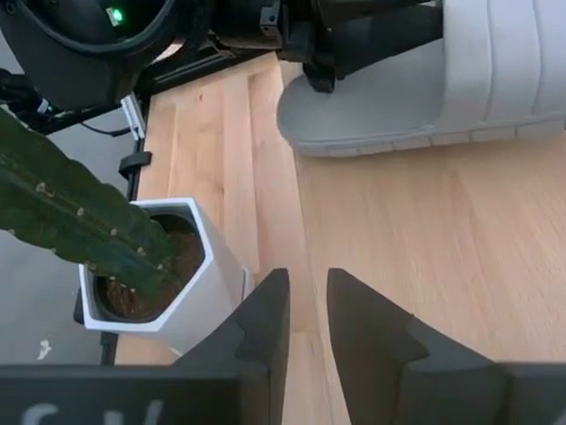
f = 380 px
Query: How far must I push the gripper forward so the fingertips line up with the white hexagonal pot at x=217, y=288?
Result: About 0.203 m.
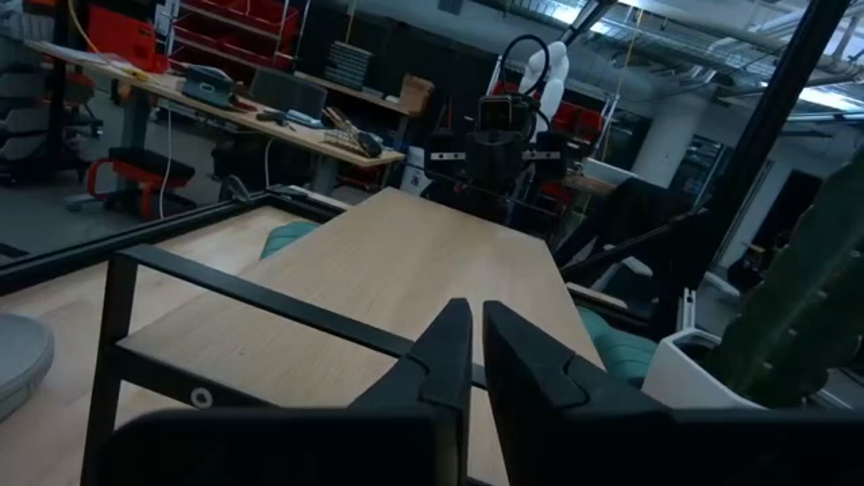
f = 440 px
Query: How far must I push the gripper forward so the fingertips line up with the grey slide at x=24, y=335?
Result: About 0.156 m.
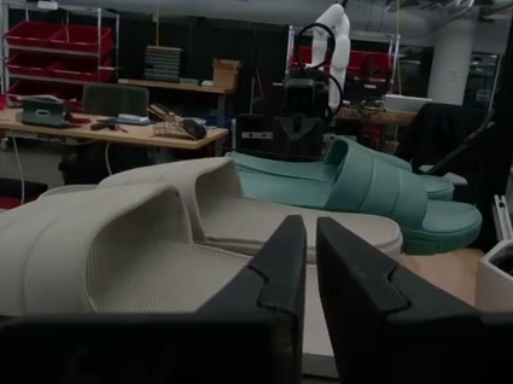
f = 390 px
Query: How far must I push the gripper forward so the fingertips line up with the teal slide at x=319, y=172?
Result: About 0.339 m.
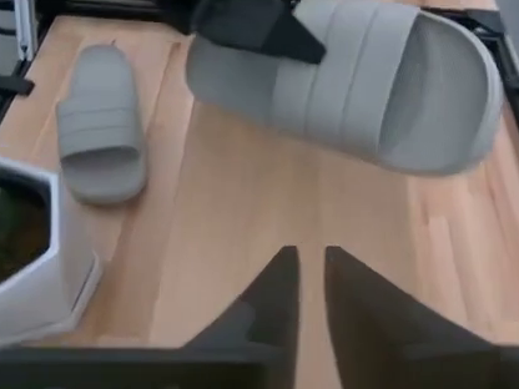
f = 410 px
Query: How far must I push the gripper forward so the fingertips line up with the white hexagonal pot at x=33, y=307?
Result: About 0.185 m.
